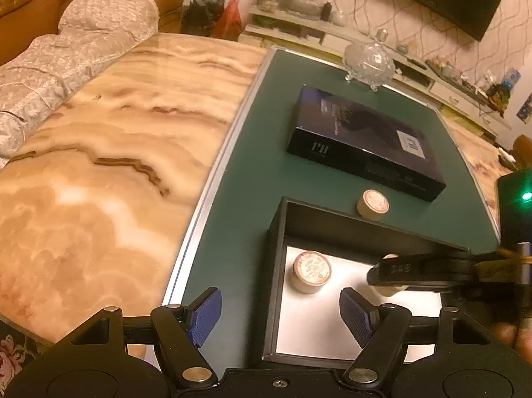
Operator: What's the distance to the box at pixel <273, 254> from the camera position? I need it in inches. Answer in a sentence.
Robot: Along the camera's viewing axis, the box at pixel <273, 254> is 9.9 inches out.
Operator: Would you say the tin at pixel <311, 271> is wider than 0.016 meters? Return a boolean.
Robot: true
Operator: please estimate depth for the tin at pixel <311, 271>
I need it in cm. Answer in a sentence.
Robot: The tin at pixel <311, 271> is at a depth of 28.1 centimeters.
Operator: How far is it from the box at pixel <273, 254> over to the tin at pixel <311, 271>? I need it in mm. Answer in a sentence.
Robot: The tin at pixel <311, 271> lies at a distance from the box at pixel <273, 254> of about 52 millimeters.
